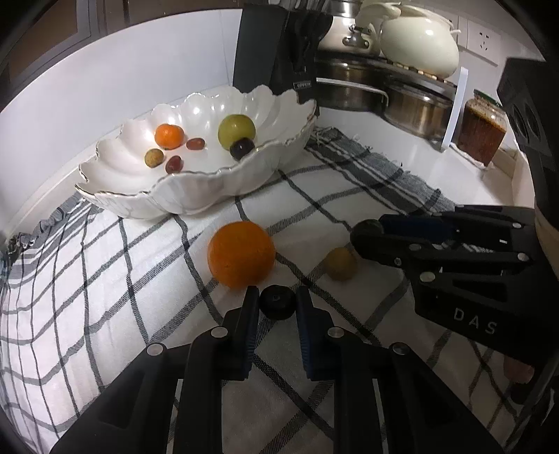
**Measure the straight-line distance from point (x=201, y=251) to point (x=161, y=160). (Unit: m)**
Looks like 0.170 m.

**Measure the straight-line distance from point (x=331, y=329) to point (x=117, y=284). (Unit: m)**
Looks like 0.176 m.

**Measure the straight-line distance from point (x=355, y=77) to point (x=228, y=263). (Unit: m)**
Looks like 0.431 m.

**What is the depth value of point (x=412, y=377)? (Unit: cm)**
Maybe 5.0 cm.

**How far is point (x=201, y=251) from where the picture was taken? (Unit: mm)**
The depth is 167 mm.

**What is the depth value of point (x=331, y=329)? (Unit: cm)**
8.0 cm from the camera.

